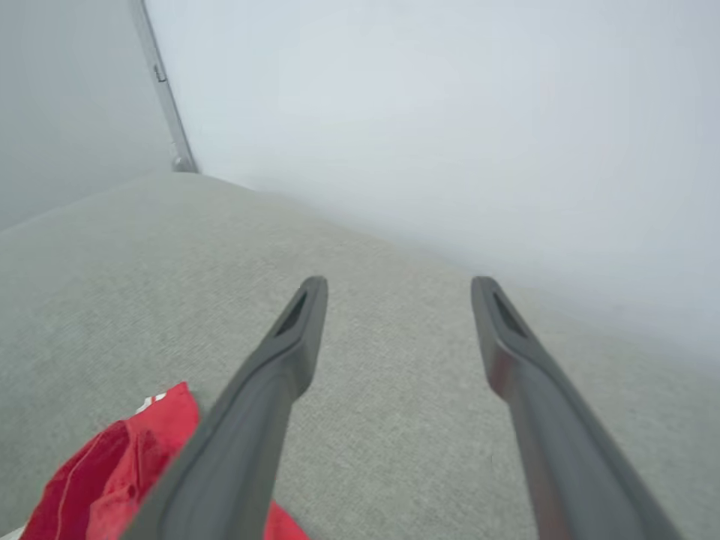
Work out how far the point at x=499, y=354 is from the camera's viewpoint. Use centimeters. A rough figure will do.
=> Maybe 8 centimeters.
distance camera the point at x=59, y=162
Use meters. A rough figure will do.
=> Its depth is about 0.85 meters.
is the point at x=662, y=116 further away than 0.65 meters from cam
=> Nope.
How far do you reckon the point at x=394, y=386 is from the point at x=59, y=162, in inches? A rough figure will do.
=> Roughly 37 inches in a straight line.
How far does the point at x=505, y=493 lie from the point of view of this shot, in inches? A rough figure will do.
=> The depth is 9 inches.
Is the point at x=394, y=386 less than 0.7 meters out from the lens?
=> Yep.
